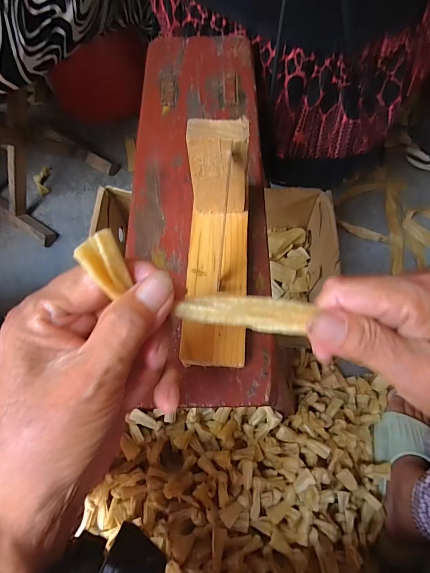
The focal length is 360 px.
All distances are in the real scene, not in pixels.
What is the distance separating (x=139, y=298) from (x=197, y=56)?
0.342 m

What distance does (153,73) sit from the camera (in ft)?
1.241

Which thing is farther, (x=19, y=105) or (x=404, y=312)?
(x=19, y=105)

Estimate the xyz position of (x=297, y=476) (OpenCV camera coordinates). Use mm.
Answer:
(112, 256, 483)

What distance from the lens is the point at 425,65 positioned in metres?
0.423

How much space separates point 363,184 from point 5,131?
0.750 metres

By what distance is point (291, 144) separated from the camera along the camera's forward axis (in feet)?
1.481

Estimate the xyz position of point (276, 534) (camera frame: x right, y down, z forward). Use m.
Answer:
(0.076, 0.306, 0.443)

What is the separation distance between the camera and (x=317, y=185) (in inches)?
31.21

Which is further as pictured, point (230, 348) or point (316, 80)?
point (316, 80)

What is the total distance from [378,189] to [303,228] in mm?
315

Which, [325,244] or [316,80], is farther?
[325,244]

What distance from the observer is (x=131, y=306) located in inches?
6.03

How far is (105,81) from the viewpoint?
874mm

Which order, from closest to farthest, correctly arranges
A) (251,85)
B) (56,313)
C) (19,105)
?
1. (56,313)
2. (251,85)
3. (19,105)

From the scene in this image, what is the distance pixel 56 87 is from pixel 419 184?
2.902ft

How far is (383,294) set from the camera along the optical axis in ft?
0.554

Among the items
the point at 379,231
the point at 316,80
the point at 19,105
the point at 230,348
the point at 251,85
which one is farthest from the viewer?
the point at 379,231

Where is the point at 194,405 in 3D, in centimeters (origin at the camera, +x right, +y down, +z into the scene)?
(-1.4, 8.3, 24.9)

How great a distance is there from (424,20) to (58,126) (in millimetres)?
842

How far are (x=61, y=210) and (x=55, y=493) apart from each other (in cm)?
78.7

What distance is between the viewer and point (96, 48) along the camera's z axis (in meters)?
0.822

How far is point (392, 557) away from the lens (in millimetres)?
512
